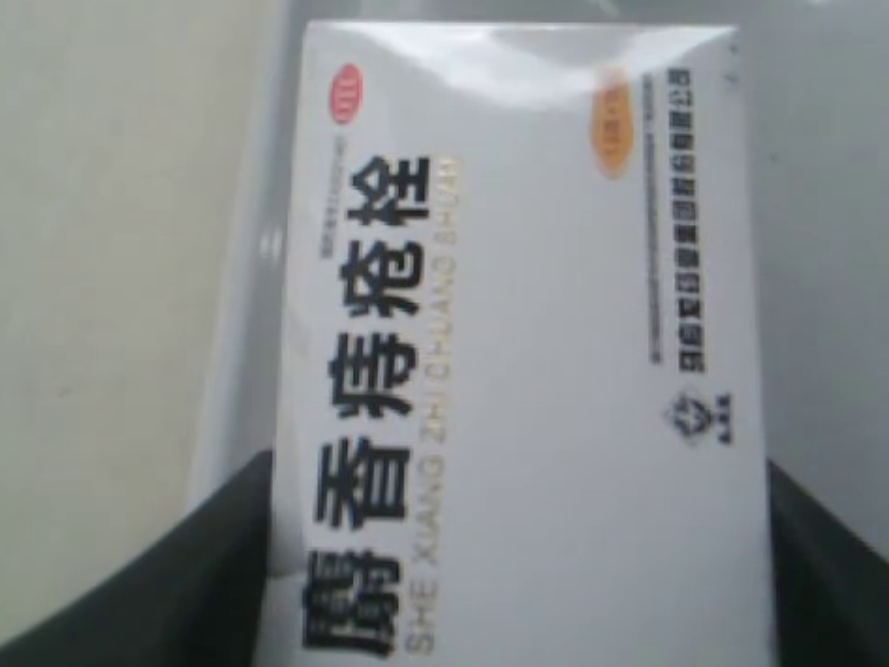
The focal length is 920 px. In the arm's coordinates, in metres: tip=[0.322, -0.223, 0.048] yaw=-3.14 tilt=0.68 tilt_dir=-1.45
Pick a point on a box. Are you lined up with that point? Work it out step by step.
Box: pixel (517, 337)
Going straight down, the gripper lands at: (552, 542)
Error right in the picture ≈ 0.001 m
Error up in the picture ≈ 0.017 m
Picture right, in the arm's axes = (cos(yaw), sin(yaw)) = (cos(-3.14), sin(-3.14)) = (-1.000, -0.002)
Picture up, in the arm's axes = (-sin(yaw), cos(yaw)) = (0.002, -1.000)
Move = error right × picture right + error up × picture up = 0.001 × (-1.000, -0.002) + 0.017 × (0.002, -1.000) = (-0.001, -0.017) m
New position = tip + move = (0.322, -0.223) + (-0.001, -0.017) = (0.321, -0.240) m
Length of the move = √((-0.001)² + (-0.017)²) = 0.017 m
Lined up (within 0.02 m)? 0.017 < 0.02, so yes
